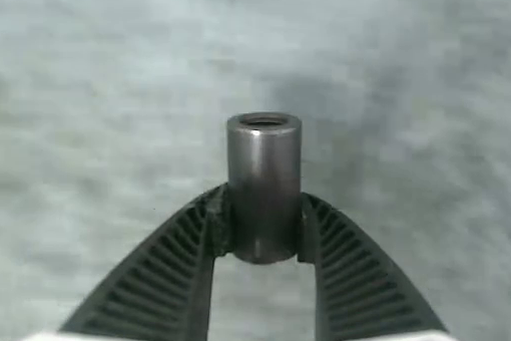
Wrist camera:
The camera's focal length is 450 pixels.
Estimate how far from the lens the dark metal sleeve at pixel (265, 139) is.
10.7 centimeters.
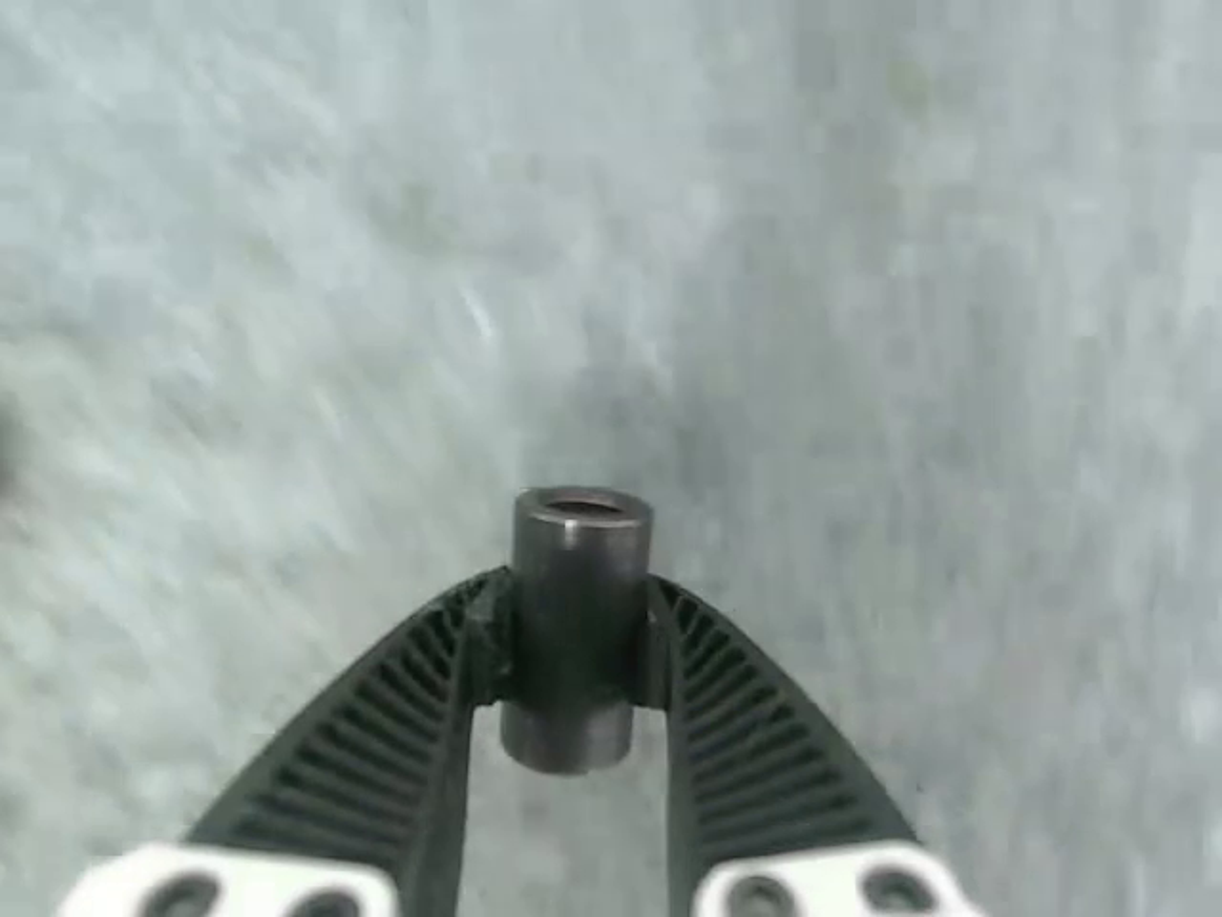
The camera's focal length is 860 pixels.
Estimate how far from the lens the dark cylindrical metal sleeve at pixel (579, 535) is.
10.7 centimeters.
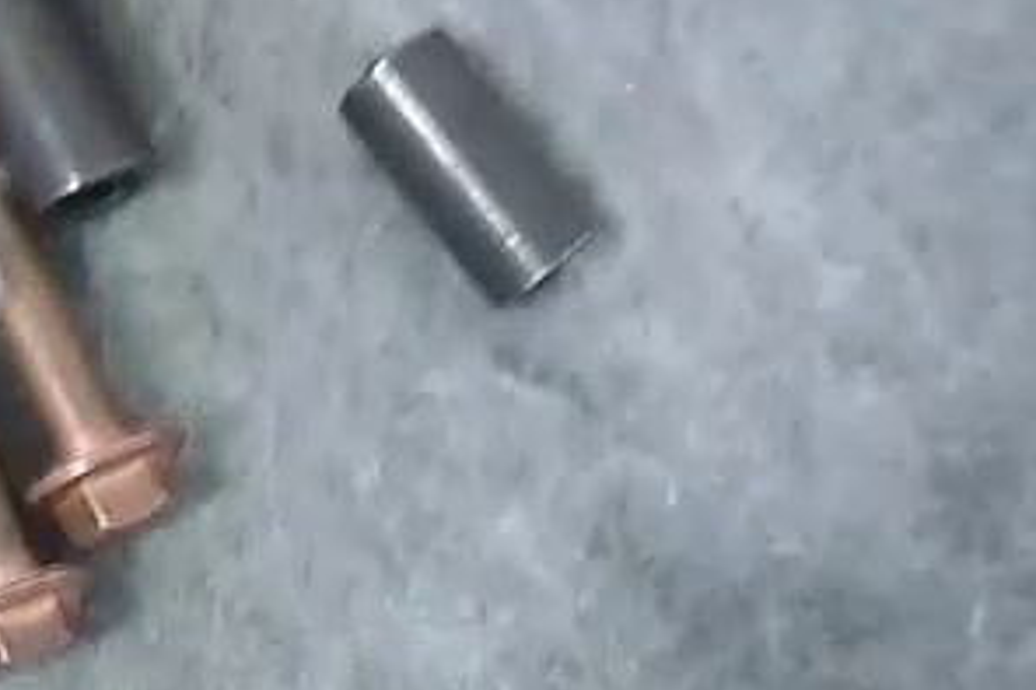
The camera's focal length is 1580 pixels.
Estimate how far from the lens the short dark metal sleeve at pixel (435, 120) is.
21.6 centimeters.
